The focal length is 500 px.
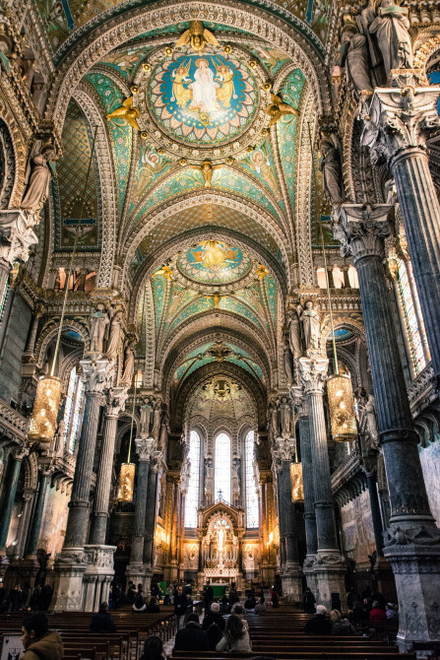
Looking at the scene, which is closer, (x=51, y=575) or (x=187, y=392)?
(x=51, y=575)

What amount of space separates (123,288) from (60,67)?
24.0ft

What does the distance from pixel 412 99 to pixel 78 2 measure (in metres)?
8.38

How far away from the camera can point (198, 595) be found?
29844 millimetres

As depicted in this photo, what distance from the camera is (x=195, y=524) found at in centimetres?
3556

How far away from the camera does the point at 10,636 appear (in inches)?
175

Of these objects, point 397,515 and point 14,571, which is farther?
point 14,571

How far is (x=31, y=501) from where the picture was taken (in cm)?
1717

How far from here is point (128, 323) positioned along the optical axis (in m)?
17.8

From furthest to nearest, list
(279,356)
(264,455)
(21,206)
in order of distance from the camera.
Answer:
(264,455) > (279,356) > (21,206)

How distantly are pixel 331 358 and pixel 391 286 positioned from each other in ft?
19.8

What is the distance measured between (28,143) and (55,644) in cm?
900

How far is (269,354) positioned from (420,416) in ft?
45.2

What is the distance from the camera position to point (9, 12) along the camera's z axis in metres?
8.68

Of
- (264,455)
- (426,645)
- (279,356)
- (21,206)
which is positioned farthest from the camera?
(264,455)

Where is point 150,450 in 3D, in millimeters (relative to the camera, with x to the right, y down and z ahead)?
(-3200, 5520, 23000)

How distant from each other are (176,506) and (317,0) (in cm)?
2776

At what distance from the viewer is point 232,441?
3806cm

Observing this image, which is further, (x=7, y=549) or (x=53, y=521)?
(x=53, y=521)

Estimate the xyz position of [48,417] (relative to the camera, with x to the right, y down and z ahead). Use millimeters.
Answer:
(-3622, 1842, 10625)

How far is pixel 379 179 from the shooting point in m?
10.1

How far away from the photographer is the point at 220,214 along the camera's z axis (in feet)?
65.4

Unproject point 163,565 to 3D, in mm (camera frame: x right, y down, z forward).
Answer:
(-3192, 13410, 28578)
